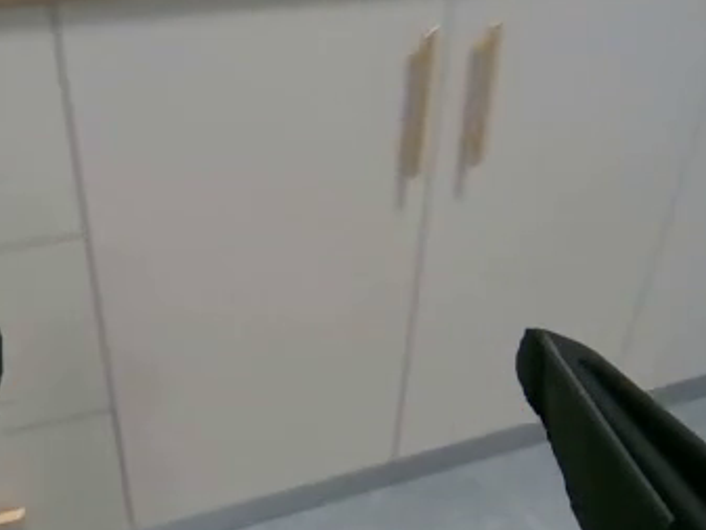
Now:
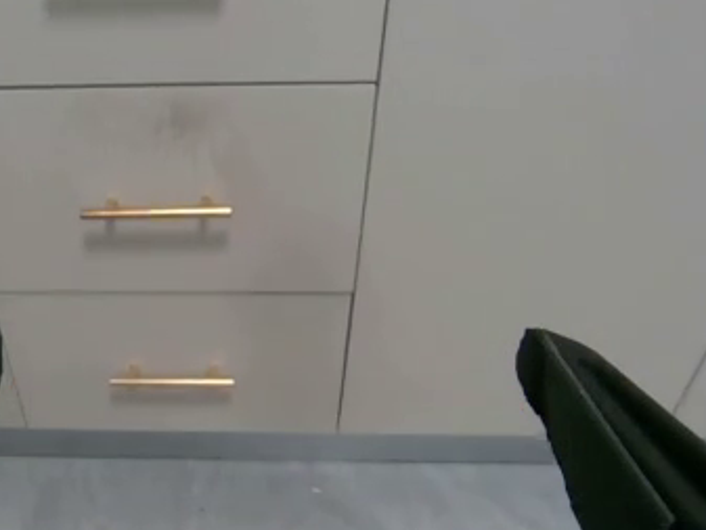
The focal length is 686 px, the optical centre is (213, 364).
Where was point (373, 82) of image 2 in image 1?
[84, 232]
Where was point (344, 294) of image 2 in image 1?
[105, 412]
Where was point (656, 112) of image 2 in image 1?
[309, 217]
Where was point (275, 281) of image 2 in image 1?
[42, 412]
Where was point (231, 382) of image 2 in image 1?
[23, 512]
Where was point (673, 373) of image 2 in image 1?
[388, 405]
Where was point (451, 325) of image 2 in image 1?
[206, 411]
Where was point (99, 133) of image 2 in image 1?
out of view
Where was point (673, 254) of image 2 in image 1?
[357, 316]
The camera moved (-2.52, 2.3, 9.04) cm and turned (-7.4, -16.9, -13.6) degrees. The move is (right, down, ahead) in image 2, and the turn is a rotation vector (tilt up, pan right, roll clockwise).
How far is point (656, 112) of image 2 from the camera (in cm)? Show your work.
In image 1: (309, 217)
Lens distortion: too large to triangulate
Estimated depth ≈ 68.2 cm
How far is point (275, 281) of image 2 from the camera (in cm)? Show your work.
In image 1: (42, 412)
Lens distortion: small
With the camera's turn undone = (42, 412) rotated by (7.4, 16.9, 13.6) degrees = (250, 307)
Disparity in y = 307 - 281 = 26 px
Pixels from centre = 307 - 364 = -57 px
Depth = (focal length × move down - pixels from centre × move ahead) / disparity = (686 × 2.3 - (-57) × 9.04) / 26 = (1577.8 - (-515.28)) / 26 = 2093.08 / 26 = 80.5 cm
